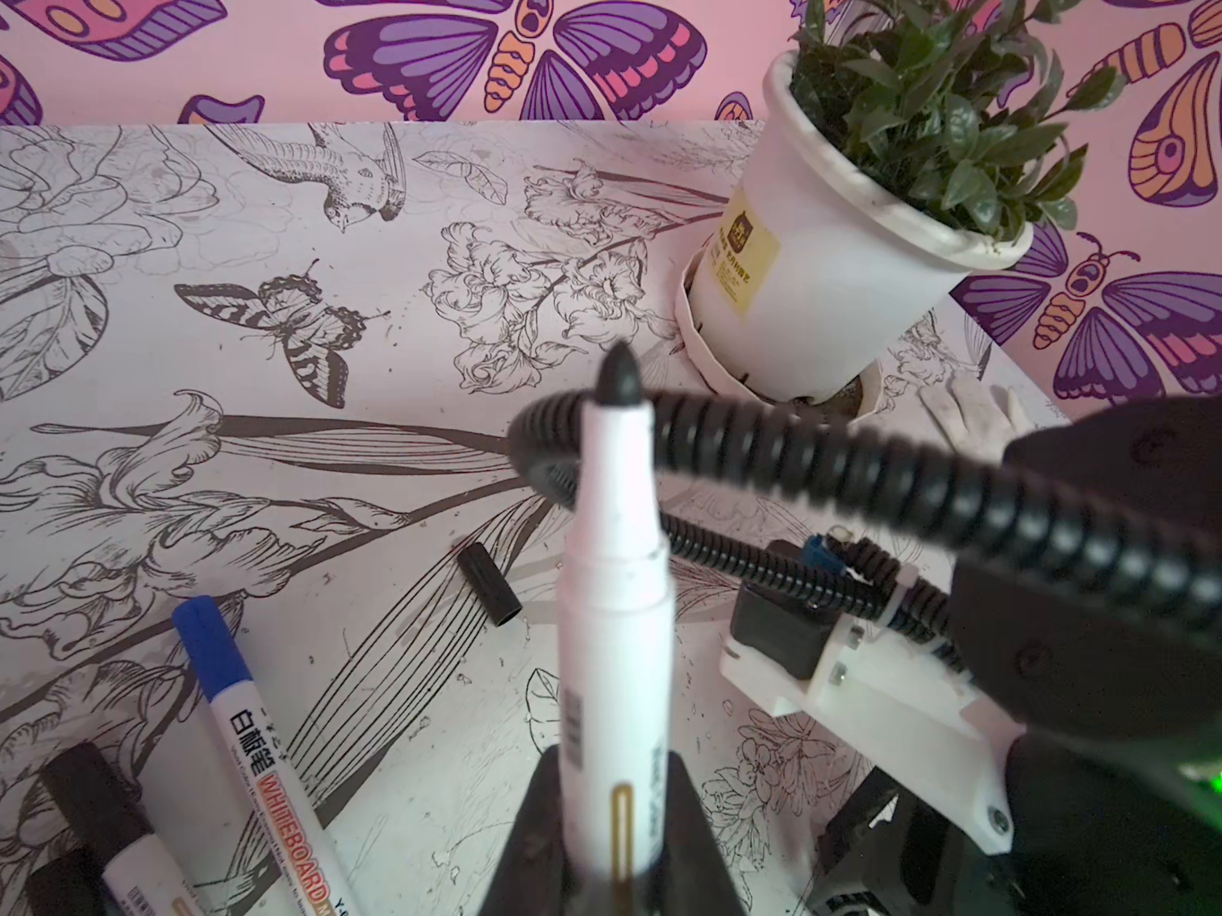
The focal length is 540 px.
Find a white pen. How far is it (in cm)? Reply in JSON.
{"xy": [615, 593], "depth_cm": 5.6}
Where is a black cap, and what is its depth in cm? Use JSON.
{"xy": [83, 784], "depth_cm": 16.3}
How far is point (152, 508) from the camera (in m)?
0.215
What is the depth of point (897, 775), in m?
0.161
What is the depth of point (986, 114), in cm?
24.7
